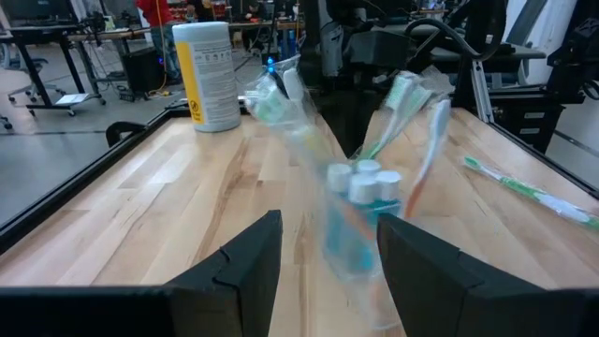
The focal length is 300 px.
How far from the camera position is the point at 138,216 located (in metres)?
0.351

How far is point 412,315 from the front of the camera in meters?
0.080

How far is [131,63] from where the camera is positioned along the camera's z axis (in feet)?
10.525

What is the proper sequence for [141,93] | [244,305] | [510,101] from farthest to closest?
[141,93] → [510,101] → [244,305]

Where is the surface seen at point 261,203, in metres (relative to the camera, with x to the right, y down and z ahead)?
(-0.047, 0.037, 0.351)

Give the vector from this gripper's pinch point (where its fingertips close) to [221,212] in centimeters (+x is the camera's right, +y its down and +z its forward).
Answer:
(-10.1, 2.6, 23.2)

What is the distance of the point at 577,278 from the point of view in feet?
0.867

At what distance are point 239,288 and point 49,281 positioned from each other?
0.326 meters

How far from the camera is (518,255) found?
0.945ft

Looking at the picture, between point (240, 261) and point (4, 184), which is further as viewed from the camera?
point (4, 184)

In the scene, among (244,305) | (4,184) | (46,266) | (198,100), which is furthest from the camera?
(4,184)

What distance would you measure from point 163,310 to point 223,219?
307 mm

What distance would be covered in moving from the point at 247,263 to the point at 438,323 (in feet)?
0.148

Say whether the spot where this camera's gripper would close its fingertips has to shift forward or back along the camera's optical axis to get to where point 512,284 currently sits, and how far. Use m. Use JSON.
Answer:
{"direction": "back", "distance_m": 0.050}

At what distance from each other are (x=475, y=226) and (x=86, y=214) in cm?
45.0

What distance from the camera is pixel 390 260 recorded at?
0.304 feet

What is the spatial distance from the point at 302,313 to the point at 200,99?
44.9 cm

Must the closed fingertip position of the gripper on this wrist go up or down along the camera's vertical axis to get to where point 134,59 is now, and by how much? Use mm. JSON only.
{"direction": "up", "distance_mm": 1223}

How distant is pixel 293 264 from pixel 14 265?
0.913 ft

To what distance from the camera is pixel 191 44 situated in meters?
0.505

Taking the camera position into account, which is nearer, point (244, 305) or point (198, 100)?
point (244, 305)

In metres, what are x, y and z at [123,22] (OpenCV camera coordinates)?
(-2.012, -1.676, 3.373)

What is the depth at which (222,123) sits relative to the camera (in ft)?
1.924

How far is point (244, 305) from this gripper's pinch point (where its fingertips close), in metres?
0.052

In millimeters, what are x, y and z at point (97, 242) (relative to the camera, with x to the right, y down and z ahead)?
(-217, 75, 319)

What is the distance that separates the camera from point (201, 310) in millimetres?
43
